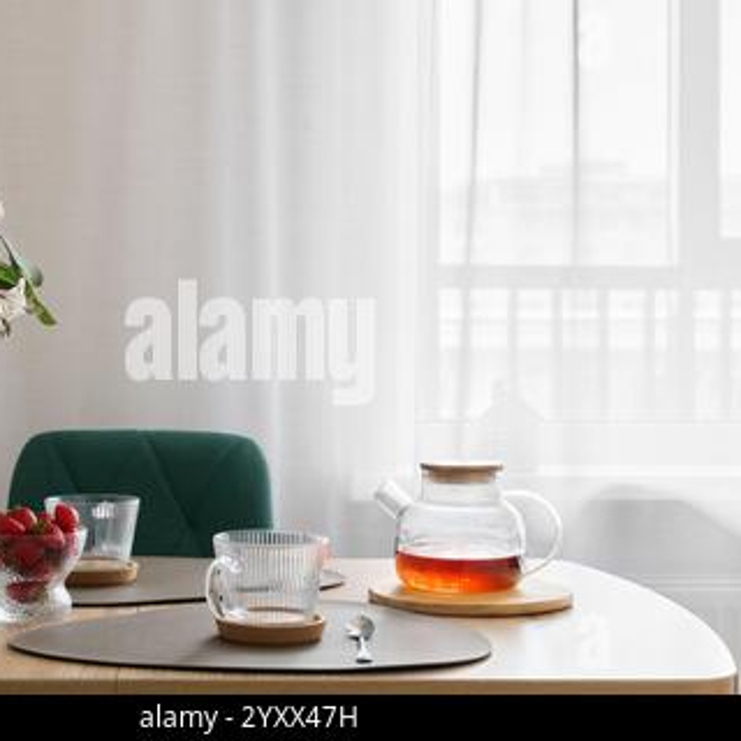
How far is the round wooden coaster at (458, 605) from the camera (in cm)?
153.9
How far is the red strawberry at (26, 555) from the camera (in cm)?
144.4
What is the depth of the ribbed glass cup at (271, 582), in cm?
136.0
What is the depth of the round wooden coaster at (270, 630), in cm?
132.6
